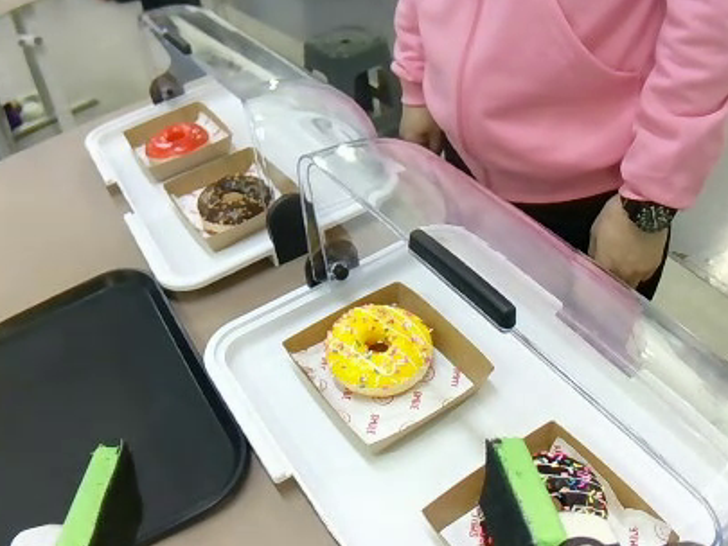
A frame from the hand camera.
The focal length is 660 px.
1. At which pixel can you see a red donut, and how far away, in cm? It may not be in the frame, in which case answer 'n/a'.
<175, 137>, 83.4 cm
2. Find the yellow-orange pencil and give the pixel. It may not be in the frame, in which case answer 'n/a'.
n/a
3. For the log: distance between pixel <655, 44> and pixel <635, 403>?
30.6 cm.
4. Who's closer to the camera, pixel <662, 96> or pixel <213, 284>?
Pixel <662, 96>.
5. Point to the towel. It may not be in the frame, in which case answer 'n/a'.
n/a
